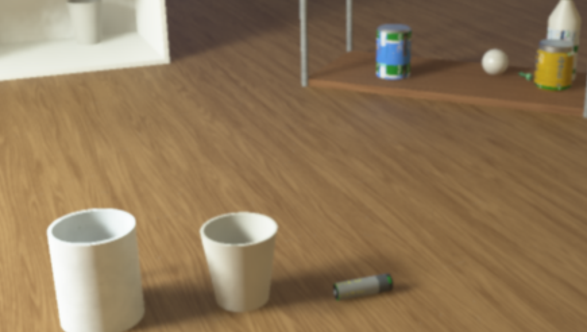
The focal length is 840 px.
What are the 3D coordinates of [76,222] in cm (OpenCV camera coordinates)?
(-24.5, 6.4, 98.3)

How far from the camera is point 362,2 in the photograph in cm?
275.4

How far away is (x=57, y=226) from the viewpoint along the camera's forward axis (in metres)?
0.96

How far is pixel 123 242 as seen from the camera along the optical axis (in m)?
0.93

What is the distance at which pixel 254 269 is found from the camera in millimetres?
961

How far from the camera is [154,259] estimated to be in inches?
43.82

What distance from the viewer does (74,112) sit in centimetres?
170.2

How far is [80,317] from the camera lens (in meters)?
0.94

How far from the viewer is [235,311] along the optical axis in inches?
38.82

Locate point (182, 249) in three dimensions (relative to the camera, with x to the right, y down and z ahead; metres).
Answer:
(-0.146, 0.111, 1.139)

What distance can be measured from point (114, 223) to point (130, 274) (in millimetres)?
75

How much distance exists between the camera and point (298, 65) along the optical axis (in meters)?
2.01

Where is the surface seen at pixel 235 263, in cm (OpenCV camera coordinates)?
(-6.4, 10.9, 95.2)
